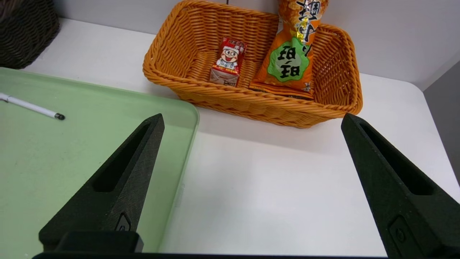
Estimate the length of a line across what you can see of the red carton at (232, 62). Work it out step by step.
Actual span ≈ 4.1 cm
Endpoints: (217, 59), (241, 65)
Apparent span = √((241 - 217)² + (65 - 59)²) = 25 px
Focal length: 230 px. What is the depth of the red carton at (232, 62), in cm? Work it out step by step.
Distance from the camera = focal length · actual span / apparent span = 230 · 4.1 / 25 = 37.7 cm
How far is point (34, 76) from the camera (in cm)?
37.6
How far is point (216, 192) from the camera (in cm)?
31.0
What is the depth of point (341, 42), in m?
0.379
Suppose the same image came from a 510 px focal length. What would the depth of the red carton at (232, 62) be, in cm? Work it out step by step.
Distance from the camera = focal length · actual span / apparent span = 510 · 4.1 / 25 = 83.6 cm
